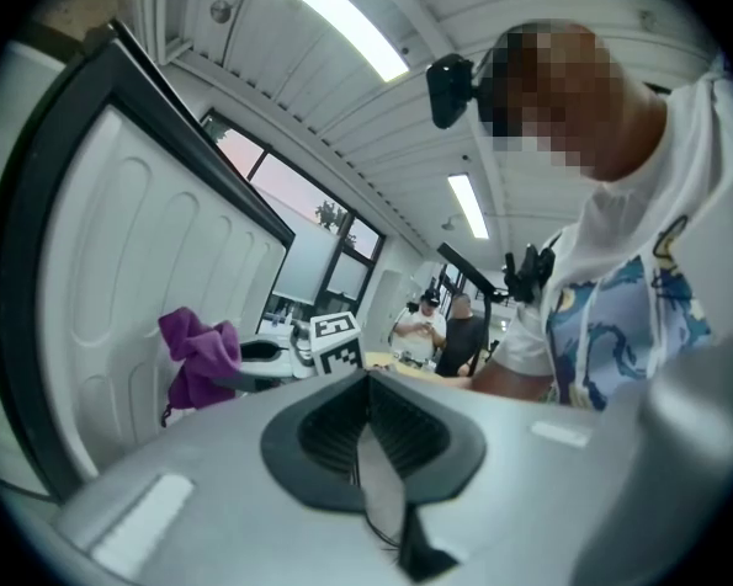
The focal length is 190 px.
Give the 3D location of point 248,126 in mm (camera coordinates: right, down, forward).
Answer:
(-1373, -1928, 1455)

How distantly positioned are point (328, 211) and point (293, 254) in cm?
84.4

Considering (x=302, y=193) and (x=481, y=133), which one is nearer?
(x=481, y=133)

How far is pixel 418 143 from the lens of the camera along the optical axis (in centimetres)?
148.4

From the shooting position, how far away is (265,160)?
1.811 m

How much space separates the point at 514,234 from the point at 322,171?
2799mm

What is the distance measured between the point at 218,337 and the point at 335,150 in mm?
2596

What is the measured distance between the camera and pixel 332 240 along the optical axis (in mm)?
2754

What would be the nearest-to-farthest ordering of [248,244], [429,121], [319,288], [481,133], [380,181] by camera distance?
[248,244]
[481,133]
[429,121]
[380,181]
[319,288]

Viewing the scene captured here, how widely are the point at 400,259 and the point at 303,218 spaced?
1946mm

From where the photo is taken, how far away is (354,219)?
2939 mm

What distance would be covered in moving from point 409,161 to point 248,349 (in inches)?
90.36

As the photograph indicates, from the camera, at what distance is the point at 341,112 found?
1.356 m

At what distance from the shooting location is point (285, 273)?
2372 millimetres

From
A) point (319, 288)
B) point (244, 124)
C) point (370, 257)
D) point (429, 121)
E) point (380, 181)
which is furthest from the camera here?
point (370, 257)

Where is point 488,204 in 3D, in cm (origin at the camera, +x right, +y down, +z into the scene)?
(149.7, -105.3, 190.5)

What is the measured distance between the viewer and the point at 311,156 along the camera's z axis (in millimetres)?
1893

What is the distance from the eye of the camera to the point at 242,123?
1.419 m

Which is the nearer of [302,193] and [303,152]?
[303,152]

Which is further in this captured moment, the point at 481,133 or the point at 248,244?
the point at 481,133

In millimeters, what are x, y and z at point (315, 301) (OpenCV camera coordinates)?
(-763, 125, 2761)

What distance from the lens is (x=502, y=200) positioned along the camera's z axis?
1.526 meters

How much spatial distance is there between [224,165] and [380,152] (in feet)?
7.365
